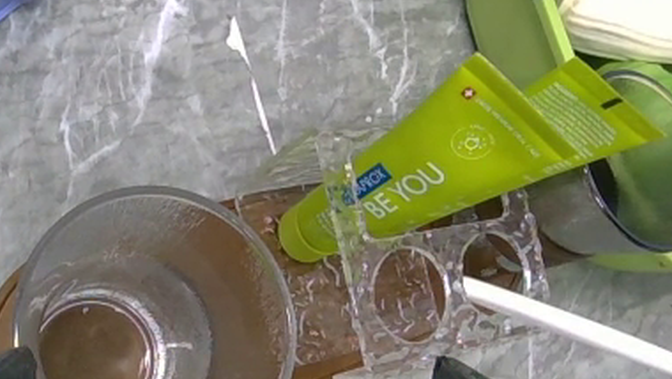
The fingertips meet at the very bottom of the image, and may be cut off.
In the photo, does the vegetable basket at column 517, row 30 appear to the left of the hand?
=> no
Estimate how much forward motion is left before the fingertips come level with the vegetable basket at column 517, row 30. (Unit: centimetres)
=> 29.5cm
